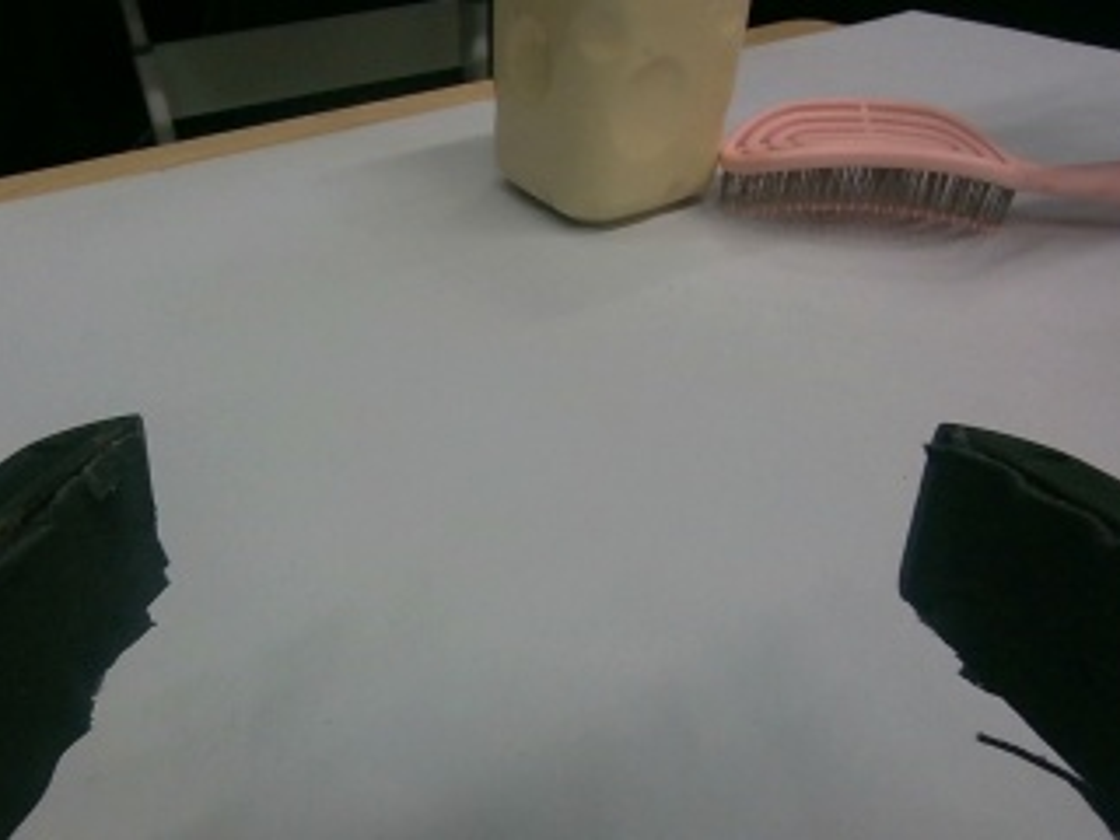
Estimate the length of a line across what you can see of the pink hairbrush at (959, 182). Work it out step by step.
Actual size ≈ 4.6 cm
Endpoints: (957, 224), (964, 123)
Size in pixels = √((964 − 957)² + (224 − 123)²) = 101 px
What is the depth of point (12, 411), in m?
0.24
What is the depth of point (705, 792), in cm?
14.5
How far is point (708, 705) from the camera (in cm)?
15.9
